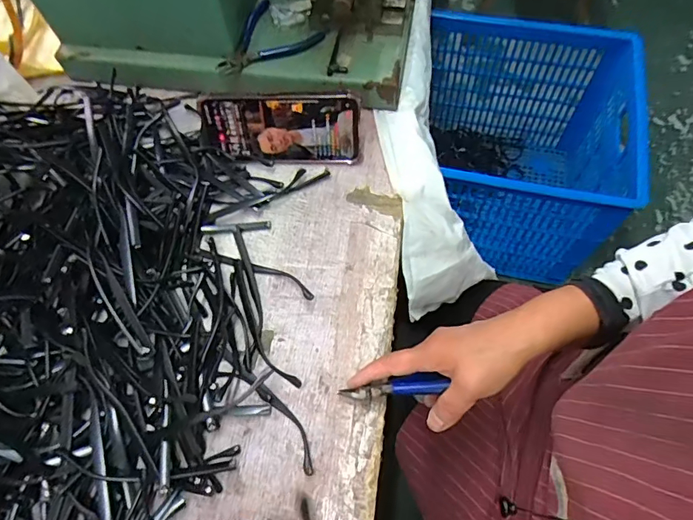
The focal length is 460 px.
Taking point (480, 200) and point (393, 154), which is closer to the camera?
point (393, 154)

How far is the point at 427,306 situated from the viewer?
51.0 centimetres

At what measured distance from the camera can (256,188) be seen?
50.0cm

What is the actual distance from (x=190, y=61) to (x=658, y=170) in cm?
137.9

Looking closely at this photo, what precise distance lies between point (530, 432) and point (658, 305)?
0.178 metres

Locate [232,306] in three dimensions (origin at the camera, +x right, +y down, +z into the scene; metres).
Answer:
(-0.105, 0.043, 0.423)

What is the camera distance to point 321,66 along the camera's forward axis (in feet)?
1.706

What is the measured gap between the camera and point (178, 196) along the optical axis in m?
0.466

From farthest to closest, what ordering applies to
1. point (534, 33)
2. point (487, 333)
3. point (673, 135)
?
point (673, 135)
point (534, 33)
point (487, 333)

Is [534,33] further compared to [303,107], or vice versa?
[534,33]

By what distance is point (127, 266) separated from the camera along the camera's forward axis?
0.418 metres

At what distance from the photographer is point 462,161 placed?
1.399 meters

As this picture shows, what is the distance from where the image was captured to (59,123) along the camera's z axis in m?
0.485

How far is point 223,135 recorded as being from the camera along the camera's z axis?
49.4 centimetres

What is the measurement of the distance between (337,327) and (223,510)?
0.175m

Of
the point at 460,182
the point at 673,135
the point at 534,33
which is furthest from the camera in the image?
the point at 673,135

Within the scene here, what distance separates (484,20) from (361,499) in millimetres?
1112

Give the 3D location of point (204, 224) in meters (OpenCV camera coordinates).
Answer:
(-0.148, -0.037, 0.479)

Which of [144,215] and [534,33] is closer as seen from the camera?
[144,215]

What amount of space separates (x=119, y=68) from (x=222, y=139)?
18.7 centimetres

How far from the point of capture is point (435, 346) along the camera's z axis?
37.0cm

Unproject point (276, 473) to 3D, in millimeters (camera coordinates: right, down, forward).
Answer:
(-57, 174, 376)

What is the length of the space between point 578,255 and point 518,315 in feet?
2.668
